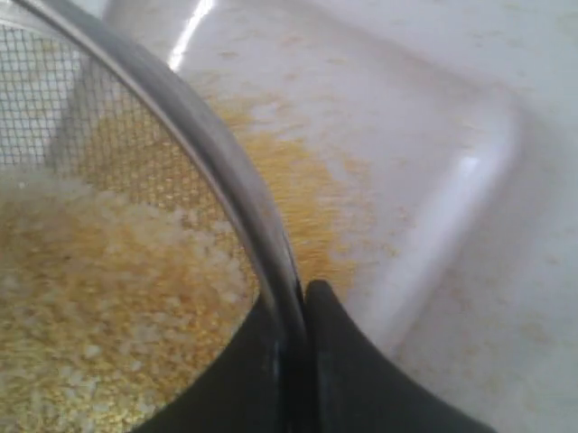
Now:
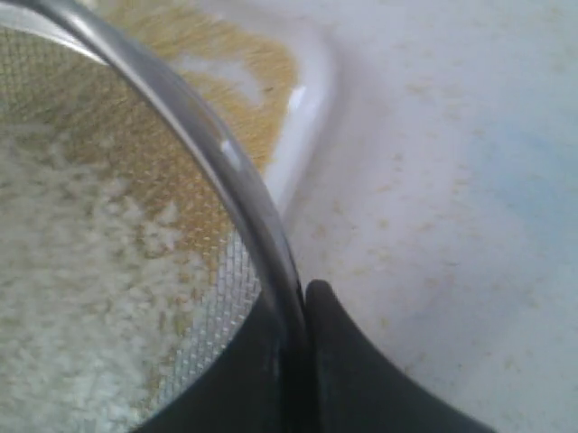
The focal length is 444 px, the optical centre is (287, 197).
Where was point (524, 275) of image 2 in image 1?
out of view
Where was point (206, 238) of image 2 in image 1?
hidden
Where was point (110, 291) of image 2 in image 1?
hidden
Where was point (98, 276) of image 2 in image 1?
hidden
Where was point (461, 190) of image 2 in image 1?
out of view
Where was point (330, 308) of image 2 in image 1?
on the gripper
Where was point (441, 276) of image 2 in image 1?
out of view
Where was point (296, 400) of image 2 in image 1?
on the gripper
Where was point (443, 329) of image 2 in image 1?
out of view
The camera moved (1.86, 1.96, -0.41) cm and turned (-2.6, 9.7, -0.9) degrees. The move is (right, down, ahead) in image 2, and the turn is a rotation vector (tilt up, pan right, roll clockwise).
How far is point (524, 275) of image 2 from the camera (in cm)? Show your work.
Match in image 1: out of view, so can't triangulate
Depth by eye ≈ 21.1 cm
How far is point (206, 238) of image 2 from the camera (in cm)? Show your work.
Match in image 1: hidden, so can't triangulate
Depth by eye ≈ 14.9 cm
